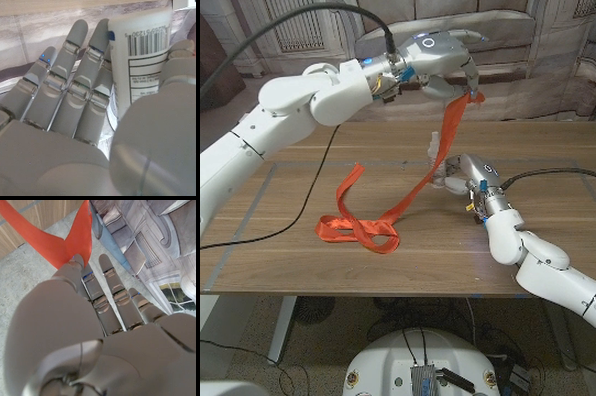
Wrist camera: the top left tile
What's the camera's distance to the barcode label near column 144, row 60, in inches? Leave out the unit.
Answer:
4.1
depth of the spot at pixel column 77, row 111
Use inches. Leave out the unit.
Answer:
4.1
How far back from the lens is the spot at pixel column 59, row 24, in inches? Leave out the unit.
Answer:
21.3
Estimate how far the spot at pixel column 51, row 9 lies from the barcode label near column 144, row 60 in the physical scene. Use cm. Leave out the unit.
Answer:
49.9
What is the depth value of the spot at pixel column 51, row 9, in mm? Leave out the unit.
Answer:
498
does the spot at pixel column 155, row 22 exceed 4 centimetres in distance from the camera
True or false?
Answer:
True
